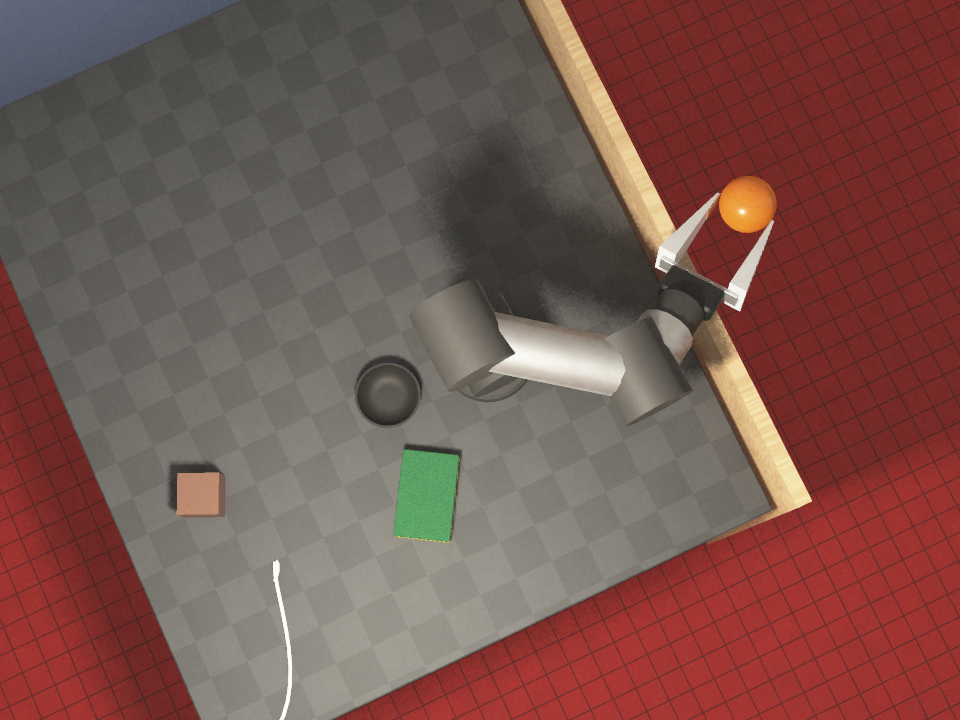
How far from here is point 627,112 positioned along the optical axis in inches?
119.60

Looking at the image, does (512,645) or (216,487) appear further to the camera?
(512,645)

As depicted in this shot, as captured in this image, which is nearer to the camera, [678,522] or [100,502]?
[678,522]

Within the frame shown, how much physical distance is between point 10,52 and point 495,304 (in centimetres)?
69.4

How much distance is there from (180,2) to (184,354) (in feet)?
1.522

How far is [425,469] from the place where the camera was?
2135mm

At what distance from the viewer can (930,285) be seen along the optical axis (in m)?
2.981

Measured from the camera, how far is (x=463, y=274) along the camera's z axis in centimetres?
220.5

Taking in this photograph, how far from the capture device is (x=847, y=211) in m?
3.005

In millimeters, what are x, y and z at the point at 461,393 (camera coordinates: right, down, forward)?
(-24, 44, 2171)

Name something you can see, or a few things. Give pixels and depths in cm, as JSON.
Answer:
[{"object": "cube", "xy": [200, 495], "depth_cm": 210.7}]

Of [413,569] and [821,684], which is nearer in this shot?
[413,569]

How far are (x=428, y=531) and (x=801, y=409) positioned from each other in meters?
1.050

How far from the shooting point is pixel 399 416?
216.7 cm

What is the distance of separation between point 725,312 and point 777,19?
0.561 meters

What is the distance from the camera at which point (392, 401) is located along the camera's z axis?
2.174 m

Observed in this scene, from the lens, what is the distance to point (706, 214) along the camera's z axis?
209.9 cm

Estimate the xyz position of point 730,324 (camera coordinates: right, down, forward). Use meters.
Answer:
(0.448, -0.063, 2.973)
